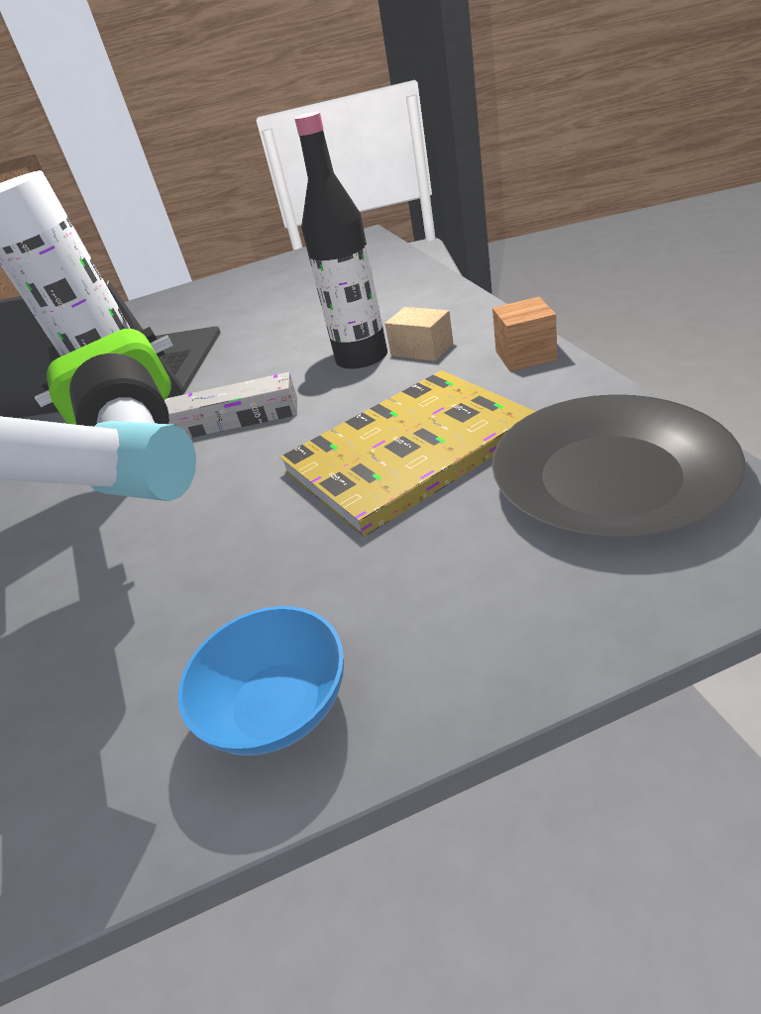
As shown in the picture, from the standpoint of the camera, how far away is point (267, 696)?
488 millimetres

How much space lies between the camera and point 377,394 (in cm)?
82.4

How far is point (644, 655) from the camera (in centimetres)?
46.0

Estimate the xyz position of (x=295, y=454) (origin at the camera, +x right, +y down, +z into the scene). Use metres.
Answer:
(-0.094, -0.059, 0.713)

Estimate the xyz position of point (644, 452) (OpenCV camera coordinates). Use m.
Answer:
(0.257, -0.054, 0.628)

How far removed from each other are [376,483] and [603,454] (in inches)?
8.94

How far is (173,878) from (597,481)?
46.7 cm

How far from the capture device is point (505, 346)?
0.794 meters

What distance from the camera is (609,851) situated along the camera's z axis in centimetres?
96.5

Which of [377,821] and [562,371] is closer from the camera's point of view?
[377,821]

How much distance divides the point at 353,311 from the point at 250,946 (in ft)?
3.041

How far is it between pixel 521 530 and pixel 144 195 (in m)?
2.899

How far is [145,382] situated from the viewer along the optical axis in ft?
1.641

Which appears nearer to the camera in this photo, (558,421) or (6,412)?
(558,421)

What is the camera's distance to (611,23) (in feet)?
8.609

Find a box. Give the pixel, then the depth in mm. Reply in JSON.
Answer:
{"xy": [419, 333], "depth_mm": 848}

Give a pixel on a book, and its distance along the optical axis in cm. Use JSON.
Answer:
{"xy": [402, 449], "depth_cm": 68.1}

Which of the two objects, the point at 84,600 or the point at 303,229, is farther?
the point at 303,229

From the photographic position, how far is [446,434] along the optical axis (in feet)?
2.254
